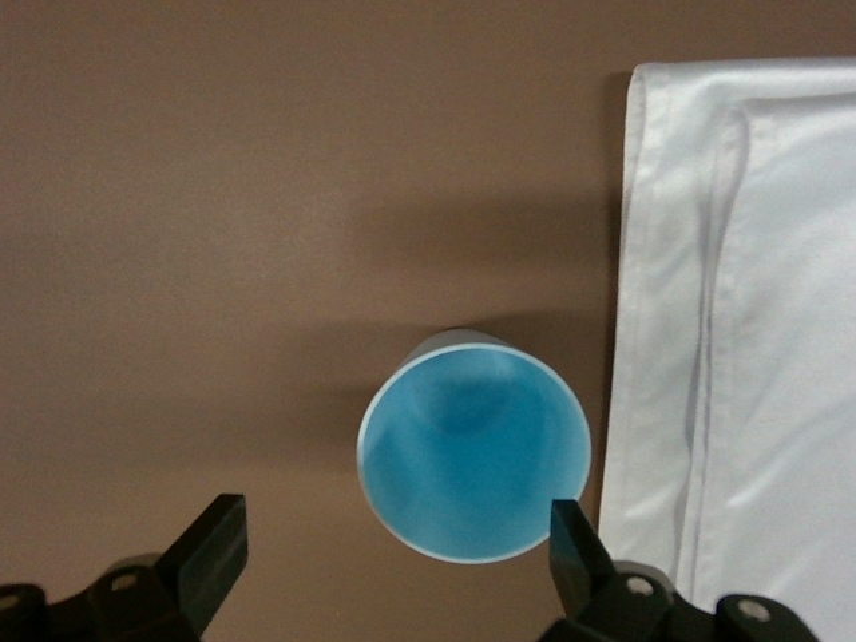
Q1. the move, not forward, that aims the claw at the cloth near 749,348 (millimeters)?
A1. About 161 mm right and 45 mm up.

Q2. How far does the blue cup near 476,452 sit from the gripper fingertips (millimeters)?
A2. The gap is 83 mm.

Q3. Along the approach axis only, how far from the fingertips to the cloth near 749,348 (millimeters)?
A3. The cloth near 749,348 is 84 mm ahead.

